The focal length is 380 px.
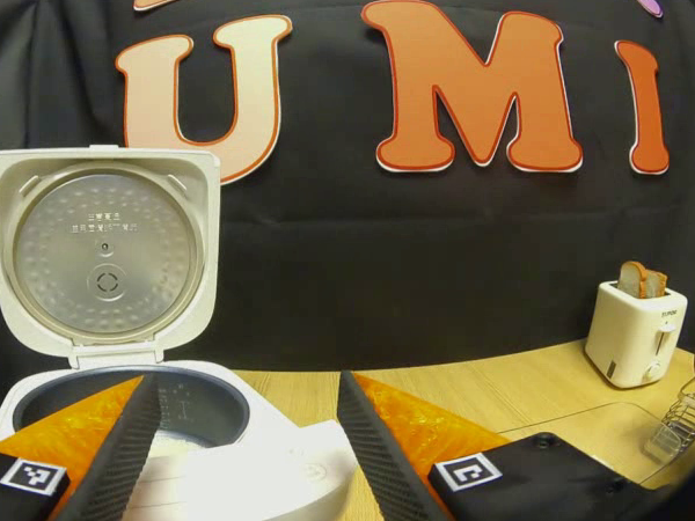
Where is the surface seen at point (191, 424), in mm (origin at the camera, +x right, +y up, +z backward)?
(-159, -215, -354)

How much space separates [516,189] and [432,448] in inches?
19.12

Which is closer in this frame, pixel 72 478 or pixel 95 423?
pixel 72 478

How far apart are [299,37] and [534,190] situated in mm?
422

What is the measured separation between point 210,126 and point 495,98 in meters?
0.415

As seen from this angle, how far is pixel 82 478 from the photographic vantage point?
60mm

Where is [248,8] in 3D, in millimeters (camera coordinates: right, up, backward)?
(-126, 447, -441)

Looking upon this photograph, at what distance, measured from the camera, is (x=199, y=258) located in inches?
13.64

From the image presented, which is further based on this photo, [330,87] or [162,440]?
[330,87]

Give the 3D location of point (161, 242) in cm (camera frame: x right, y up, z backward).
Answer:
(-17.5, 1.7, -32.0)

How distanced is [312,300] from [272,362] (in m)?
0.156

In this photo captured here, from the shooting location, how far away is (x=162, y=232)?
0.317 metres

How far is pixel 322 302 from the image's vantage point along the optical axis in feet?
1.847

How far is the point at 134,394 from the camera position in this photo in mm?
115

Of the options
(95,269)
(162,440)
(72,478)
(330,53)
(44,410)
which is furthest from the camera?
(330,53)

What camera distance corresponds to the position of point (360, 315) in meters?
0.575

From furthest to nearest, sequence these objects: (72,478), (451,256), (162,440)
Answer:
(451,256)
(162,440)
(72,478)

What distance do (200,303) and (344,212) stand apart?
244mm

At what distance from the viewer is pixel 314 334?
584 millimetres

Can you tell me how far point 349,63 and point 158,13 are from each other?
0.385m

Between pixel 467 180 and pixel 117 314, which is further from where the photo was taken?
pixel 467 180

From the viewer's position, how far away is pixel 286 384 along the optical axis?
585mm

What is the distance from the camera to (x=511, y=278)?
1.845ft
